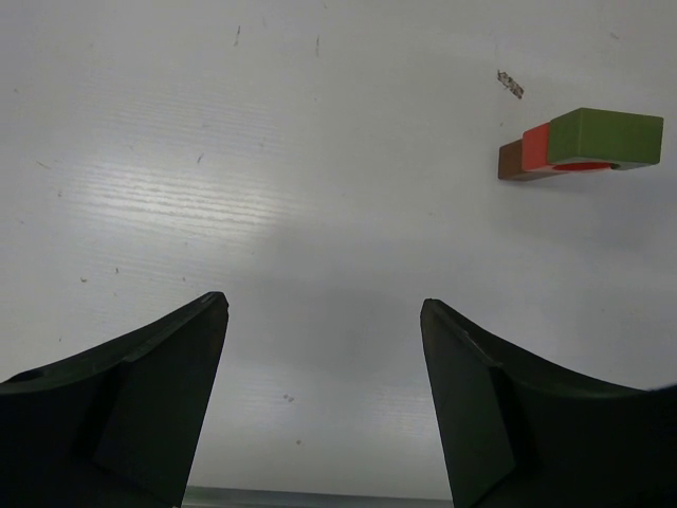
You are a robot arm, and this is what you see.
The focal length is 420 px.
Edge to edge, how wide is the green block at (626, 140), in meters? 0.030 m
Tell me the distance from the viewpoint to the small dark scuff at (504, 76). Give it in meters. 0.368 m
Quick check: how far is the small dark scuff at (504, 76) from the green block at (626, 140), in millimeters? 147 mm
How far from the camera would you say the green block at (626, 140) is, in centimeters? 25.6 cm
